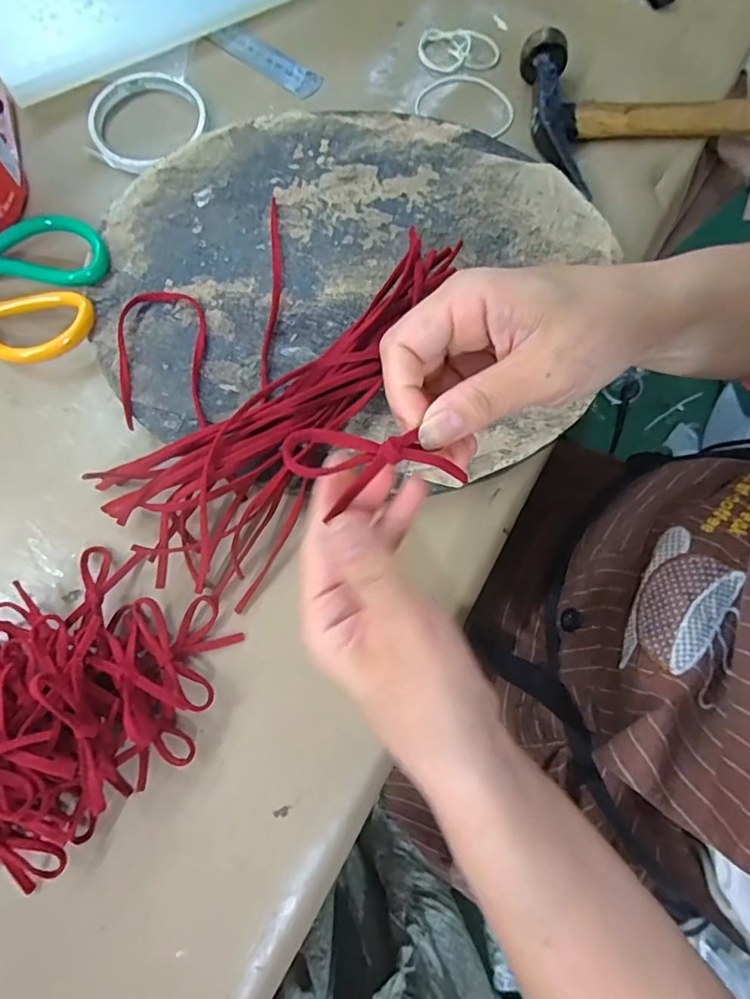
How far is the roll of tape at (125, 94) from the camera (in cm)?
40.2
